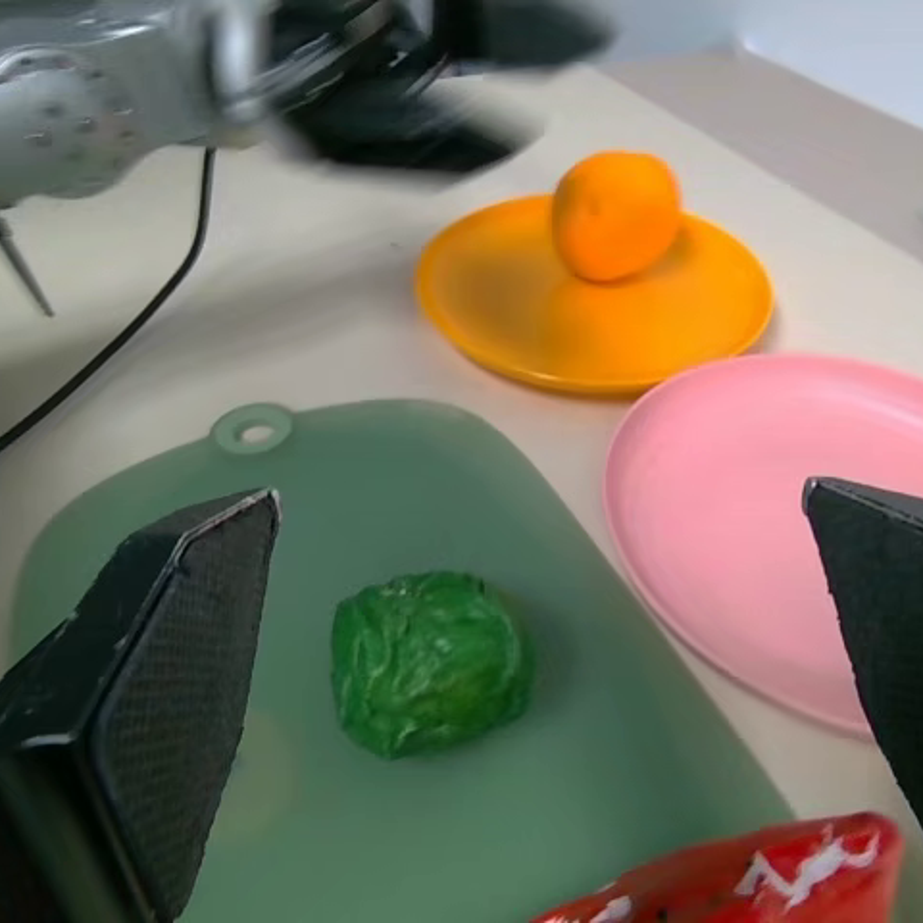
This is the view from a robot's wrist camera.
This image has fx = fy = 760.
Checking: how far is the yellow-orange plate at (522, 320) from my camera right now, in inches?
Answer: 16 inches or so.
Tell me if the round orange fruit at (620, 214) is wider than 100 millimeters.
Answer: No
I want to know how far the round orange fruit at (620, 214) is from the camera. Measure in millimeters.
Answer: Somewhere near 407 millimeters.
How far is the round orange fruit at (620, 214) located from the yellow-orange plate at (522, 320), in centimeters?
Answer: 8 centimeters
